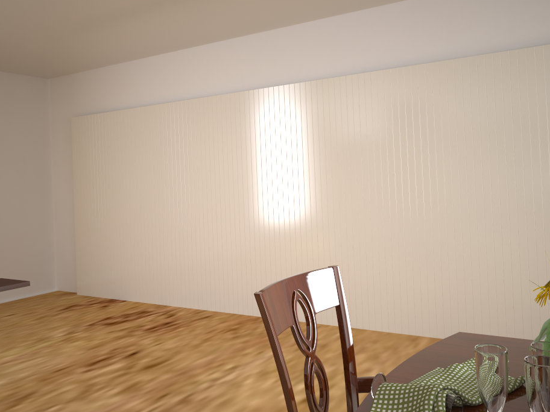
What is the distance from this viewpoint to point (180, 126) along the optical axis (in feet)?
16.4

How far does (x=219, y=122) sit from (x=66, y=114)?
2259 millimetres

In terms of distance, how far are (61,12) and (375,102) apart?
240 centimetres

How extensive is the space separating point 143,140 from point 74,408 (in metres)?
2.94

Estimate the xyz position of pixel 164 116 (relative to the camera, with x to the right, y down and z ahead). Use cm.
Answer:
(-106, -86, 509)

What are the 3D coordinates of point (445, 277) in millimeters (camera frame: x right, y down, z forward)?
(1194, 496, 3766)

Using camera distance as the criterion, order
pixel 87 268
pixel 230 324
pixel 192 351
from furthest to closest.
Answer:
pixel 87 268, pixel 230 324, pixel 192 351

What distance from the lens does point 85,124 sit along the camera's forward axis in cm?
571

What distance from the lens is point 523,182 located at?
346 centimetres

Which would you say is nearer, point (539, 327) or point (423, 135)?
point (539, 327)

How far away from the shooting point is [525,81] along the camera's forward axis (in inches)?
134

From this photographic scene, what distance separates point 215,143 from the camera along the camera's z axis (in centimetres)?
478

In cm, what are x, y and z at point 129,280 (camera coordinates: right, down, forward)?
(-148, 75, 547)

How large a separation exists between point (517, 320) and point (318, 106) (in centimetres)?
208

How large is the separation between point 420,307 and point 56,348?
2.65 meters

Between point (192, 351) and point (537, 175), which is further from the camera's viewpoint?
point (192, 351)

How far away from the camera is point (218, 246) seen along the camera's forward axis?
483cm

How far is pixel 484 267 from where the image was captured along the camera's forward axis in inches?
143

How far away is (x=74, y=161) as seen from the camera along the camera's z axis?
5832mm

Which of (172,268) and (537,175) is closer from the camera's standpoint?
(537,175)

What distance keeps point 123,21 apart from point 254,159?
1526mm

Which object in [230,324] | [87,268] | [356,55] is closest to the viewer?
[356,55]

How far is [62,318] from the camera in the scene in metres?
4.87
